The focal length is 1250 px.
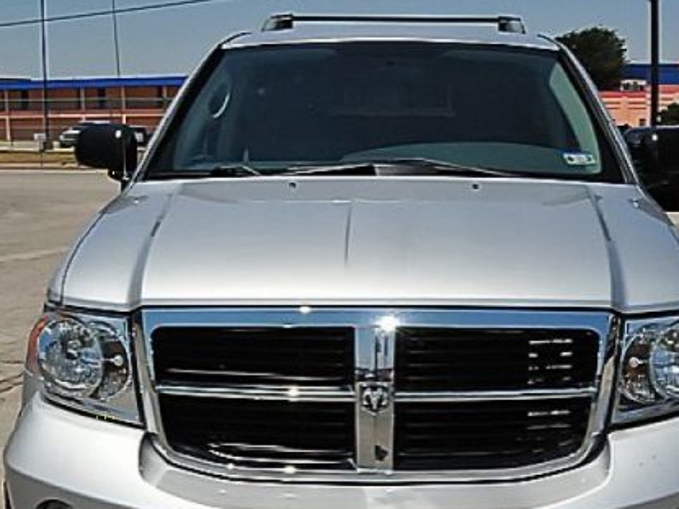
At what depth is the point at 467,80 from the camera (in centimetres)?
476

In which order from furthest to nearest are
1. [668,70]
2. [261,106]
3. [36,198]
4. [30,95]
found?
[30,95], [668,70], [36,198], [261,106]

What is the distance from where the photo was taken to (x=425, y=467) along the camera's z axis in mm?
3001

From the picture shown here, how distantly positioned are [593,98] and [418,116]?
68 centimetres

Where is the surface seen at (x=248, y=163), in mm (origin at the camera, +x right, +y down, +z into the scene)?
(-310, -310, 4360)

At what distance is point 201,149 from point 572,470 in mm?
2064

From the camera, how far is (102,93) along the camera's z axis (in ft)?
246

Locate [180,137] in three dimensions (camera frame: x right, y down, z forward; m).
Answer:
(-0.57, -0.42, 4.58)

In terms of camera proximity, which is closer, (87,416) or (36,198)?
(87,416)

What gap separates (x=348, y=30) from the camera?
17.0ft

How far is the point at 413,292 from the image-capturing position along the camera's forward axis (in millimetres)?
3013

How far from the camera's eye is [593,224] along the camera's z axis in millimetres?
3562

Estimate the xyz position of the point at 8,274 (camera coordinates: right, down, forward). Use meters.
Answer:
(-3.27, 0.21, 12.65)

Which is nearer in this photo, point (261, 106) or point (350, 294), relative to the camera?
point (350, 294)

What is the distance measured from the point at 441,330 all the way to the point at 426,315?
5 centimetres

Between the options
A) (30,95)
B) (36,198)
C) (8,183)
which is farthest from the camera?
(30,95)

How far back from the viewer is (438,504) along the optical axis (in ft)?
9.55

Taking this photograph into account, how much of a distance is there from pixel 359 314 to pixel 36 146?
70.2 m

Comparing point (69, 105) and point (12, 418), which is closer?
point (12, 418)

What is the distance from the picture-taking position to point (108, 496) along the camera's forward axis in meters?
2.98

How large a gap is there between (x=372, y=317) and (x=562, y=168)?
1.60m

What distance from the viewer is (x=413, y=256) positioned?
3.17 m

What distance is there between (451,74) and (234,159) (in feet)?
3.06
